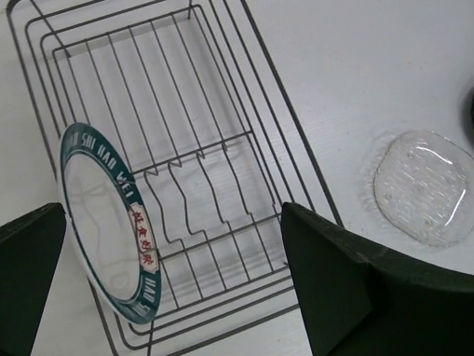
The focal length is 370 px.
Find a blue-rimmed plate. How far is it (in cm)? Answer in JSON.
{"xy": [102, 222], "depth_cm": 45.6}
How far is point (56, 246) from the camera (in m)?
0.14
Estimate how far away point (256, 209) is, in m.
0.47
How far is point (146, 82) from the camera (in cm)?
49.2
